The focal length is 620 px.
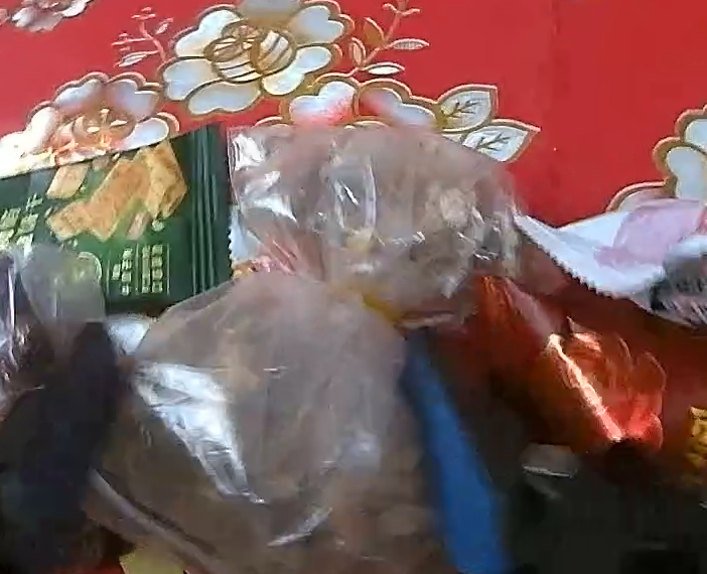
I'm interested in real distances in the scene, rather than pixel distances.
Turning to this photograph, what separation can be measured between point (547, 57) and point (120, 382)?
138mm

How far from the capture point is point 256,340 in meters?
0.094

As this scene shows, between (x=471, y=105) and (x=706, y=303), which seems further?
(x=471, y=105)

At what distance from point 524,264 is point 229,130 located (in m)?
0.100

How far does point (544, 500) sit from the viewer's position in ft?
0.238

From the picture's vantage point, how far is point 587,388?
0.090 meters

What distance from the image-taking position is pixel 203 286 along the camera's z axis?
5.97 inches

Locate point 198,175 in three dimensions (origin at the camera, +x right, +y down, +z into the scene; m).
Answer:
(-0.041, -0.030, 0.161)

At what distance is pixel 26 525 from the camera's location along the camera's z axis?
65 millimetres

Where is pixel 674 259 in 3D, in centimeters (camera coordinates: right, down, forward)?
(5.0, -0.3, 8.6)

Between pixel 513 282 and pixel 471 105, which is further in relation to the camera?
pixel 471 105

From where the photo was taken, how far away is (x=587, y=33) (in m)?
0.160

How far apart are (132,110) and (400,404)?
0.140 m

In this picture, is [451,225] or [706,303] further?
[451,225]

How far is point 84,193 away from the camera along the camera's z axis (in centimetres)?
16.2

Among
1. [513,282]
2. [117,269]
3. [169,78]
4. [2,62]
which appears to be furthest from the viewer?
[2,62]

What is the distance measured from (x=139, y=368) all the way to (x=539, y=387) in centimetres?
6.4

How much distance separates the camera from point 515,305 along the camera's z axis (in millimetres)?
102

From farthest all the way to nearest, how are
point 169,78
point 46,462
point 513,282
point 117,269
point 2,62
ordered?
point 2,62 > point 169,78 > point 117,269 > point 513,282 > point 46,462

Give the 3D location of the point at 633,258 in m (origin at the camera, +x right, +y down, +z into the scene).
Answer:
(0.045, -0.003, 0.093)

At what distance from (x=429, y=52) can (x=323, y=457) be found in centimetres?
12.4

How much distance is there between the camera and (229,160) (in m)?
0.165

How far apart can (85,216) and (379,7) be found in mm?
109
